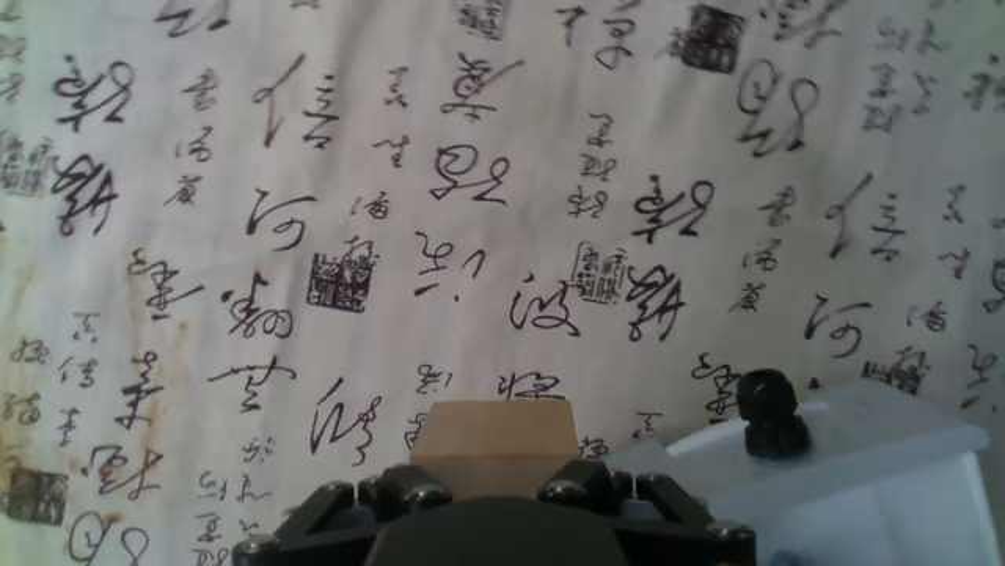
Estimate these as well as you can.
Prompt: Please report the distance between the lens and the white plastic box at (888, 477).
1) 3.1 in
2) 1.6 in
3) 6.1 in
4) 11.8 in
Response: 4

